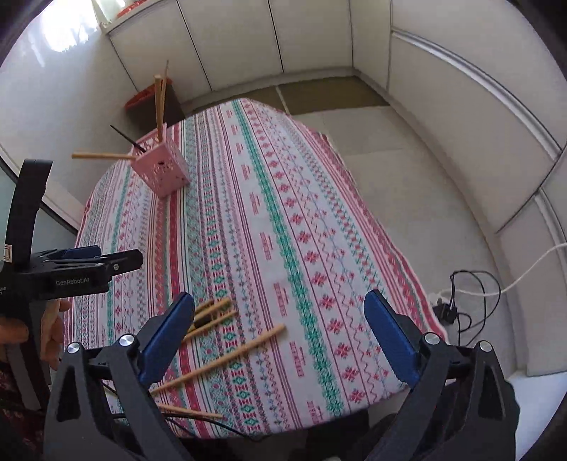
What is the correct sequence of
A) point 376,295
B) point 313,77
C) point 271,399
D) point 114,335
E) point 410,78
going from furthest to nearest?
point 313,77
point 410,78
point 114,335
point 271,399
point 376,295

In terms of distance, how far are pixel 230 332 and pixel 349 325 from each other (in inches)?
5.36

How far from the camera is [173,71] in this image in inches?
32.05

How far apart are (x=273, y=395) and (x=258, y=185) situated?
291mm

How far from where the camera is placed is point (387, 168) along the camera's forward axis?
0.639 m

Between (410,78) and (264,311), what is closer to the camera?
(264,311)

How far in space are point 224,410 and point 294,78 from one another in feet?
4.507

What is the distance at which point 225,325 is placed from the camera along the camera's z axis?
0.787ft

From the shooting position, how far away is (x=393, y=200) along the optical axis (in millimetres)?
580

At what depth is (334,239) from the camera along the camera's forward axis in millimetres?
268

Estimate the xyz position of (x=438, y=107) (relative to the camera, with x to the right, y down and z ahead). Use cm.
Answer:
(51.5, -41.4, 48.0)

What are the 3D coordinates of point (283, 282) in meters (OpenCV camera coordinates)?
(0.004, 0.057, 0.254)

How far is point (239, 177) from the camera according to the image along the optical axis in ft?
1.151

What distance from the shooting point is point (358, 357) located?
197 millimetres

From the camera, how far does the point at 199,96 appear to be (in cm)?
100.8

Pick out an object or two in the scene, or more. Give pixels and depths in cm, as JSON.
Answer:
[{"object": "red-topped dark stand", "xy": [149, 98], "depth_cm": 69.2}, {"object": "patterned tablecloth", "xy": [284, 231], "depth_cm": 28.7}, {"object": "pink perforated utensil holder", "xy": [161, 170], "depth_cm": 32.0}]

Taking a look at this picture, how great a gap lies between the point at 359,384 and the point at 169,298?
0.264 meters

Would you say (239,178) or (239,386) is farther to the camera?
(239,178)
